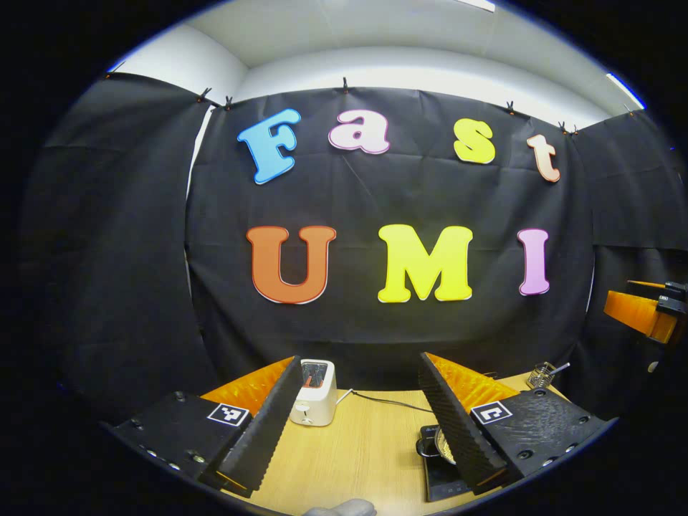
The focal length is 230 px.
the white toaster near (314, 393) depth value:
0.45 metres
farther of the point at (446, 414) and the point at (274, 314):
the point at (274, 314)
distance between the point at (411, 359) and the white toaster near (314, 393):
0.41 metres
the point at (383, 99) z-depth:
0.73 metres
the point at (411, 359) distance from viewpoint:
0.71 metres
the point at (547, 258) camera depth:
0.65 metres
